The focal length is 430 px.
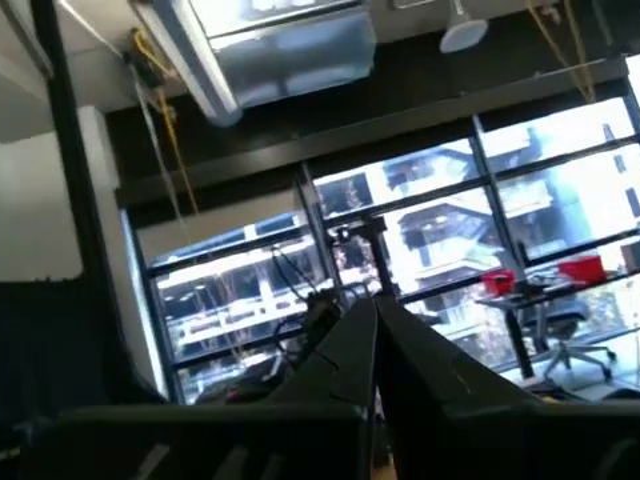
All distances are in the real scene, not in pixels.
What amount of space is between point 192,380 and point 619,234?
3.777 metres

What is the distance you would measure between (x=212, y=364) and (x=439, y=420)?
150.25 inches

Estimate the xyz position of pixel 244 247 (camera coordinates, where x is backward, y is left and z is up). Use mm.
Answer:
(-3746, 643, -64)

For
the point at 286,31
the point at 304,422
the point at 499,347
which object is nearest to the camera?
the point at 304,422

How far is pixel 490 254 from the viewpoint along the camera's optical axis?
3.574 meters

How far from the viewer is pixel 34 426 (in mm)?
933

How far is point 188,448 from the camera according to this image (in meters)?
0.036

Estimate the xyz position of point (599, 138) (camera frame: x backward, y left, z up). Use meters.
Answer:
(-3.658, -2.438, 0.890)

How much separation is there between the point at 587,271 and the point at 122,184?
3508 millimetres

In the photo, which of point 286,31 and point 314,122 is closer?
point 286,31

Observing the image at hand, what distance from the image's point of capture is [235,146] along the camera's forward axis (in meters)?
3.603

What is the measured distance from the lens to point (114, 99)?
3.564 meters

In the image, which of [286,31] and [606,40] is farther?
[606,40]

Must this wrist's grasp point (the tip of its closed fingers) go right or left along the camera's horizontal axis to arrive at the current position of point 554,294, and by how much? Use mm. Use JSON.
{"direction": "right", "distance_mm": 1378}

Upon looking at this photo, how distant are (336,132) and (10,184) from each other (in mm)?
2558

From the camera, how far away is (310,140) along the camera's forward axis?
357.6 centimetres

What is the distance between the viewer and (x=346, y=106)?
11.760ft

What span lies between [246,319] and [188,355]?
563 millimetres

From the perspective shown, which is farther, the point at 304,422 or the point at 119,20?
the point at 119,20

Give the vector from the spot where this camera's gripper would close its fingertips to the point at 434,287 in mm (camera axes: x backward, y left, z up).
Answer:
(-3462, -938, -376)

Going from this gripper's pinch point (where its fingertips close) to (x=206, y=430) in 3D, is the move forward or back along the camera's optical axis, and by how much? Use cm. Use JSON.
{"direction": "back", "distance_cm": 7.3}

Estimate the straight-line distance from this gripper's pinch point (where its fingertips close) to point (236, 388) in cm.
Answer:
130.9

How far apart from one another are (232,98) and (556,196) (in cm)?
277.7

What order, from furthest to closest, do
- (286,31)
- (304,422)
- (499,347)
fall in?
(499,347) → (286,31) → (304,422)

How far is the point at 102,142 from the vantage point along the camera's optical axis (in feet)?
11.854

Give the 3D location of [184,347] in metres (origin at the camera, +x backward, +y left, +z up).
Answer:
(-3.665, 1.134, -0.903)

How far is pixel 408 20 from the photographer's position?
11.054ft
